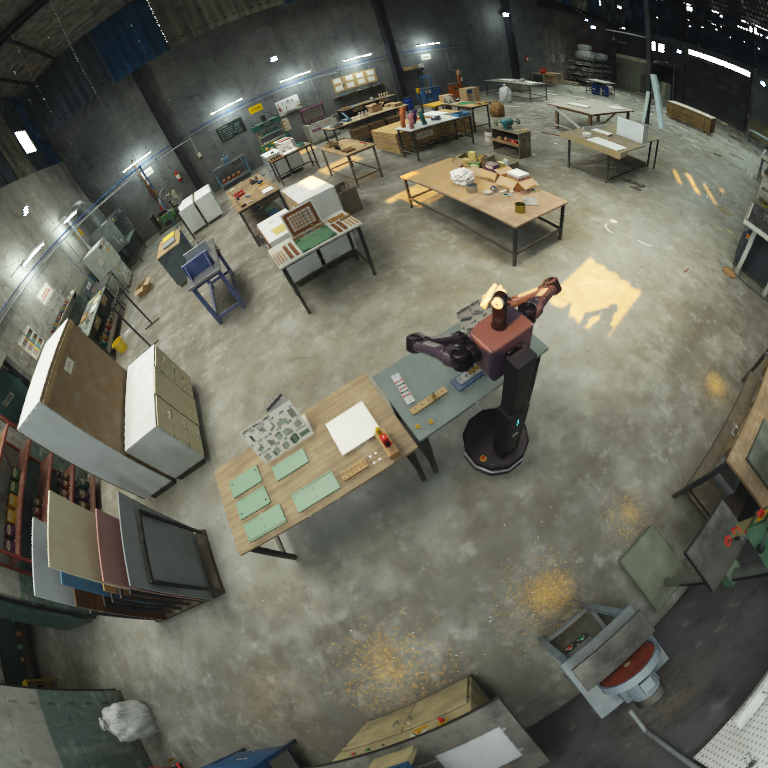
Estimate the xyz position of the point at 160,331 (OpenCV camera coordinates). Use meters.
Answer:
(-4.132, -0.971, 5.129)

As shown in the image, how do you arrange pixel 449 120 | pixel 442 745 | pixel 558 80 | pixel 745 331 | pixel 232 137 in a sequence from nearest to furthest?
pixel 442 745, pixel 745 331, pixel 449 120, pixel 232 137, pixel 558 80

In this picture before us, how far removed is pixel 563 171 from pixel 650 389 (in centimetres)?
505.8

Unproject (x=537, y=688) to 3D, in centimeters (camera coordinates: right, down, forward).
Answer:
(110.8, 219.7, 148.8)

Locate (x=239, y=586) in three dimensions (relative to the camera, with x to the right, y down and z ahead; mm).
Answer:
(-1318, 1847, 2440)

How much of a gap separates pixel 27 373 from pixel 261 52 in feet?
38.900

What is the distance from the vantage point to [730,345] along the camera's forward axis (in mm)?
2349

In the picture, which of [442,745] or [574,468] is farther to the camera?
[574,468]

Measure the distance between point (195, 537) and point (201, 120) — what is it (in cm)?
1243.3

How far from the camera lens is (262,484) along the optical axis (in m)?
2.118

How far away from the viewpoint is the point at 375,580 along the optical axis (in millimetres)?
2276

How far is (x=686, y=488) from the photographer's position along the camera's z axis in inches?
68.05

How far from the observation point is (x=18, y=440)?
8.328 ft

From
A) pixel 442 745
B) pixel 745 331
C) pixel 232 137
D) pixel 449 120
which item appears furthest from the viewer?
pixel 232 137

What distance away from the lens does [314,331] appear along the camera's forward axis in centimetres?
393.0

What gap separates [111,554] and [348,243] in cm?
454.6

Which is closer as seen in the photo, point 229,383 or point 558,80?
point 229,383

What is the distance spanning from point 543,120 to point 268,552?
12.153 m

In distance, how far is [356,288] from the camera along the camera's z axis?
418.3 centimetres

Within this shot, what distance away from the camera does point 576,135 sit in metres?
4.283

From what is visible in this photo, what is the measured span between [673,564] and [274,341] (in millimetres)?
4786

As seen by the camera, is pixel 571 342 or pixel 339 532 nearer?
pixel 339 532

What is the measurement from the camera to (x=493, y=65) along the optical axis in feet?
33.464
